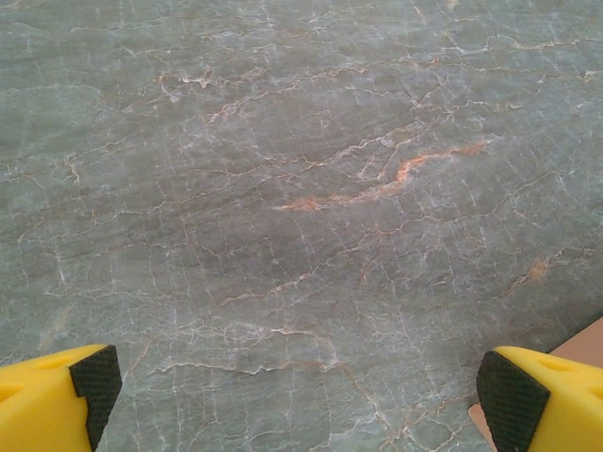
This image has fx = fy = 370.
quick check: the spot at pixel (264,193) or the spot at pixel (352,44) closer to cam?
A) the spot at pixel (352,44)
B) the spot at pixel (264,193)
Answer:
B) the spot at pixel (264,193)
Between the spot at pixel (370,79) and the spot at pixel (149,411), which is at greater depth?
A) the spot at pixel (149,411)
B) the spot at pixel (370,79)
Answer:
B) the spot at pixel (370,79)
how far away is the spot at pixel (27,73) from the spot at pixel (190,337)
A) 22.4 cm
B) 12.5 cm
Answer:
A) 22.4 cm
